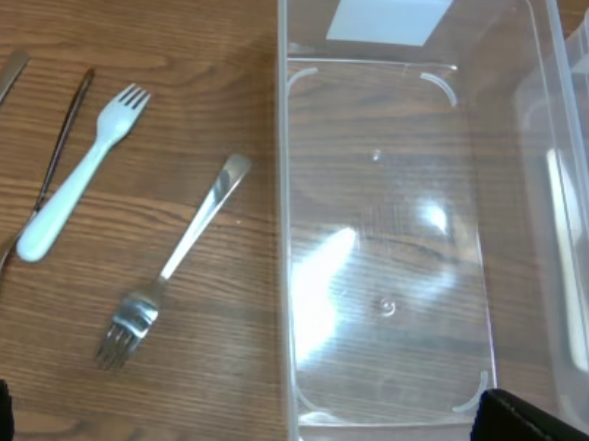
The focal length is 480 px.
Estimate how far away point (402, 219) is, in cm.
37.2
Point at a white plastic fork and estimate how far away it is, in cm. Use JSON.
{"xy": [122, 111], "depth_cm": 36.6}
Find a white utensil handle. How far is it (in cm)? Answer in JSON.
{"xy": [44, 227], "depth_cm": 34.2}
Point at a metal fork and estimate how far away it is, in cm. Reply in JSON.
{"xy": [135, 316], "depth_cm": 33.5}
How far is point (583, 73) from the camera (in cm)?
30.8
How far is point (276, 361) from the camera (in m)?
0.339
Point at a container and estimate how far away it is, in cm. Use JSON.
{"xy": [443, 272], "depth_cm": 36.5}
